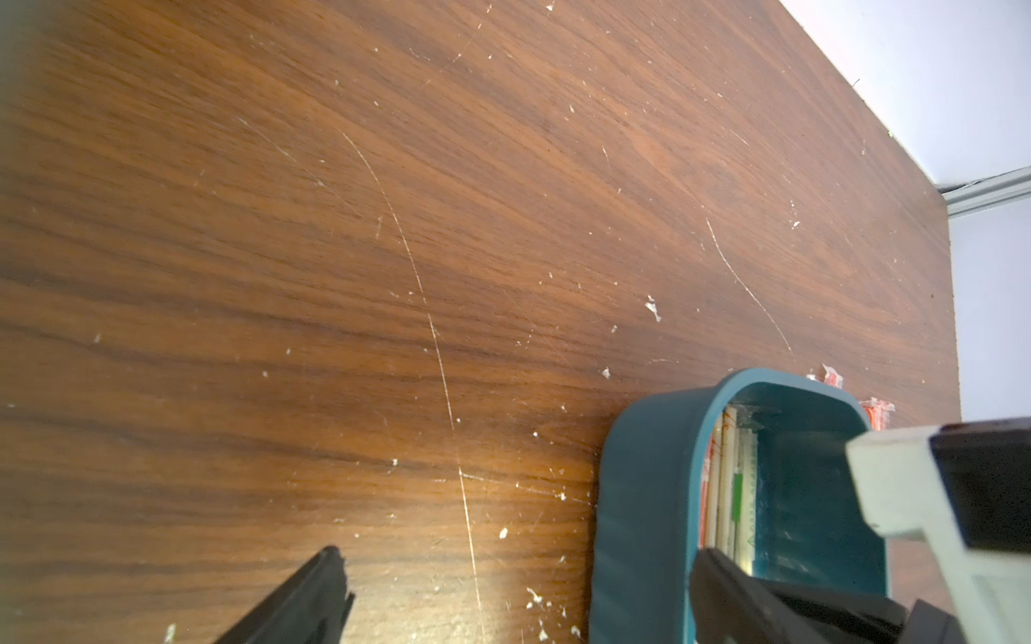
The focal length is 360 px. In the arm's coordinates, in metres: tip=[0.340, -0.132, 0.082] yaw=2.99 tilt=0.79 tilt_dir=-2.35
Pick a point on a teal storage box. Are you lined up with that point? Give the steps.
Teal storage box: at (818, 546)
Going straight down, the gripper lands at: (437, 497)
Offset right in the image ≈ 0.212 m
Offset up in the image ≈ -0.042 m
Image right, in the arm's axes = (cos(yaw), sin(yaw)) = (cos(2.99), sin(2.99)) = (-0.989, 0.151)
Image up, in the arm's axes = (-sin(yaw), cos(yaw)) = (-0.151, -0.989)
Move = offset right × image right + offset up × image up = 0.212 × (-0.989, 0.151) + (-0.042) × (-0.151, -0.989) = (-0.203, 0.074) m
New position = tip + move = (0.340, -0.132) + (-0.203, 0.074) = (0.137, -0.058) m
Length of the move = √((-0.203)² + 0.074²) = 0.216 m
Lined up (within 0.02 m)? 0.216 ≥ 0.02, so no
